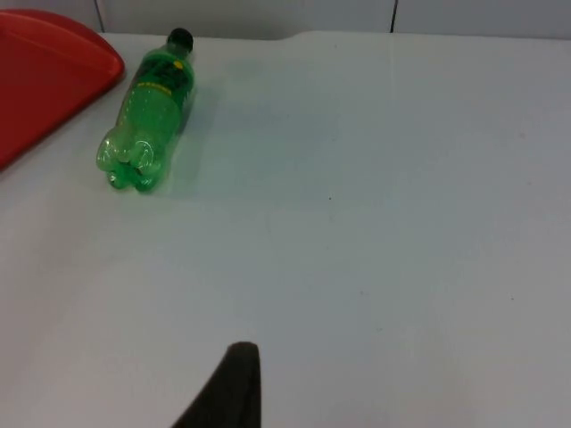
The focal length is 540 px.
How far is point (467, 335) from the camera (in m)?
0.428
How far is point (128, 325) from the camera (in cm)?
43.8
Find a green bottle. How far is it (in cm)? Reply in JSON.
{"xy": [134, 153], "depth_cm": 50.5}
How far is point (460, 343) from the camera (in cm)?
42.4
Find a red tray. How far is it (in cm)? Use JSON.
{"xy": [58, 66], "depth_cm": 66.9}
